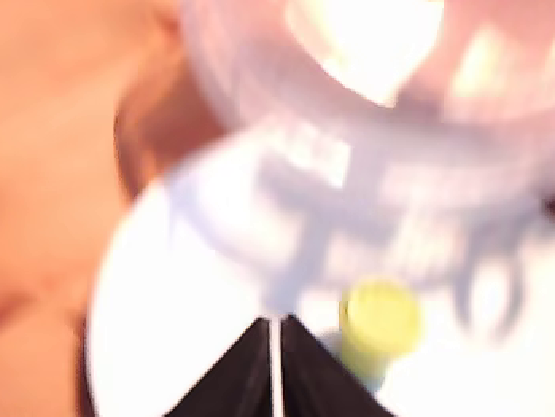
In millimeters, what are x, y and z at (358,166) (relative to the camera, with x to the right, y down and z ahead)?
(28, -15, 248)

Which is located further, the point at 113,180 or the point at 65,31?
the point at 65,31

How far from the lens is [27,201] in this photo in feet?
1.006

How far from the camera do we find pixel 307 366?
0.360 feet

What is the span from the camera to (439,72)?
0.262m

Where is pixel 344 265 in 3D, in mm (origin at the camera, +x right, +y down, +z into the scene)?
(28, 23, 298)

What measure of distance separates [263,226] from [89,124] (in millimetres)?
102

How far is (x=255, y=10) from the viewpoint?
0.264 meters

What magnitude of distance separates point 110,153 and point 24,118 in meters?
0.046

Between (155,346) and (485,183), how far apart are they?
0.131 meters

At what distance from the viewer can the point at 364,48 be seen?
0.266 m

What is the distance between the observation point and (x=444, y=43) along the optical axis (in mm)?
264

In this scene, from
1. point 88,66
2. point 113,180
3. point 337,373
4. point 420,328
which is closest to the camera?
point 337,373

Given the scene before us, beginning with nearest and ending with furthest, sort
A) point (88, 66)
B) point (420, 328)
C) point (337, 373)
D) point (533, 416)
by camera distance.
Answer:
point (337, 373) → point (420, 328) → point (533, 416) → point (88, 66)

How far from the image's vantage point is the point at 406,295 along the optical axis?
0.253 meters

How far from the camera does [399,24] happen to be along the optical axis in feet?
0.877

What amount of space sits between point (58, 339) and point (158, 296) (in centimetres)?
4.0

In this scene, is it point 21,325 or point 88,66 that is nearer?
point 21,325

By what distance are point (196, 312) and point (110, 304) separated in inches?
1.29

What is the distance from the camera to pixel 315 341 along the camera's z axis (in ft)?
0.395

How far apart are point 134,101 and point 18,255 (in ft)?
0.333

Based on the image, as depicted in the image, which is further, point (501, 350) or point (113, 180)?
point (113, 180)

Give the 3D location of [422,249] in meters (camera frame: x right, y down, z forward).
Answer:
(0.061, 0.017, 0.308)
